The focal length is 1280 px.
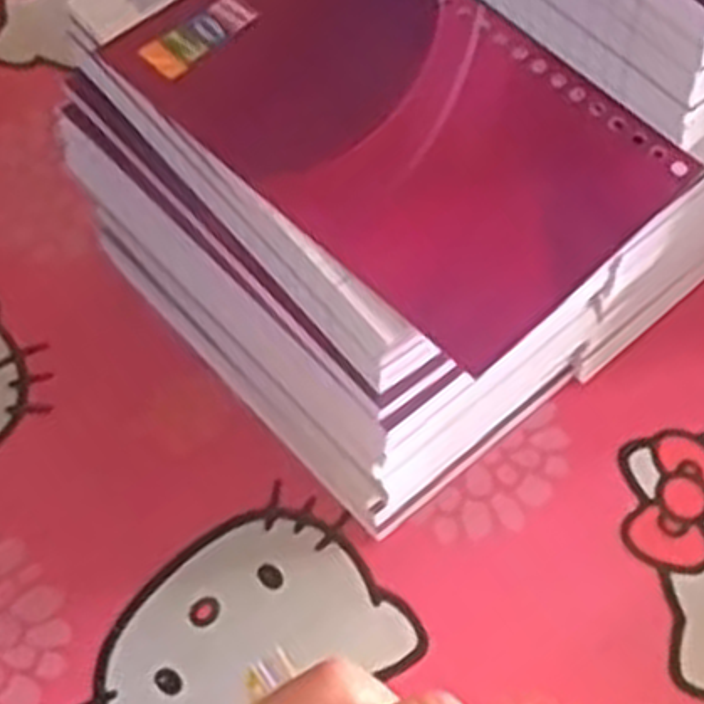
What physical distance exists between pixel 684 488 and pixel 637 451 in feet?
0.06

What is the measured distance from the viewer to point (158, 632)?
363 millimetres

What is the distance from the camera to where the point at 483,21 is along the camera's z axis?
318mm

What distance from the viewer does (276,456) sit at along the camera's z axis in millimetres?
384

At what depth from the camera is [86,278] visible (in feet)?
1.39

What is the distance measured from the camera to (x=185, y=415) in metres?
0.39

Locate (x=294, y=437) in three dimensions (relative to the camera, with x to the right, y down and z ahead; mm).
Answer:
(-15, 23, 354)

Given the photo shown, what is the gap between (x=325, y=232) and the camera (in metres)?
0.29

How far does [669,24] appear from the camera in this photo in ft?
0.87

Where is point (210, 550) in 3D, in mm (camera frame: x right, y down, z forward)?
(-39, 56, 375)

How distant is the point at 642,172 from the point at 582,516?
12.2 centimetres

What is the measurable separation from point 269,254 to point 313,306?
16mm

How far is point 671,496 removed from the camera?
37.5cm

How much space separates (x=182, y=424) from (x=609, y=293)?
0.443 feet

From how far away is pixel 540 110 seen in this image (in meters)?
0.30

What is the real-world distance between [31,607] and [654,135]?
0.21 metres

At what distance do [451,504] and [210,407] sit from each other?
3.09 inches

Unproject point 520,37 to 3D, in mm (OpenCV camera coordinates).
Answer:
(42, -79, 315)
